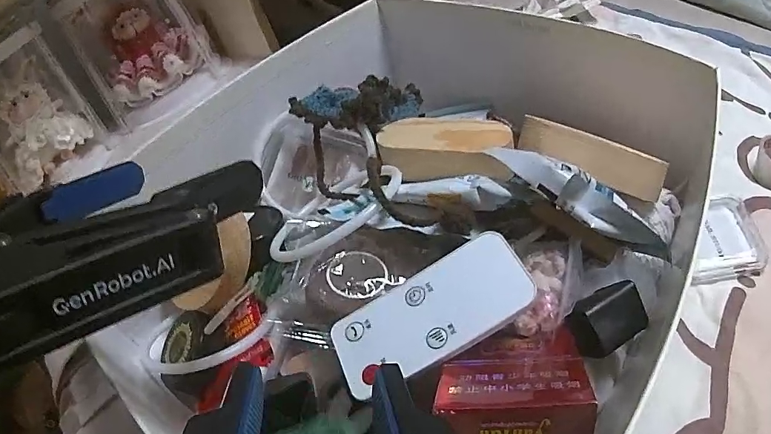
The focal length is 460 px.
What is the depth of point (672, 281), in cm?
14.2
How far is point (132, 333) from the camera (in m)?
0.275
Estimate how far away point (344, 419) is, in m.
0.171
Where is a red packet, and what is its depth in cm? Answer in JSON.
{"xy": [514, 398], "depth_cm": 13.4}
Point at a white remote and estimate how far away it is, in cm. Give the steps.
Location: (448, 307)
Edge pixels: (343, 370), (521, 263)
Span in the image = √((521 − 343)² + (370 − 263)²) = 208 px
True span ≈ 8.4 cm
Distance = focal length × true span ÷ span in the image = 460 × 8.4 ÷ 208 = 18.6 cm
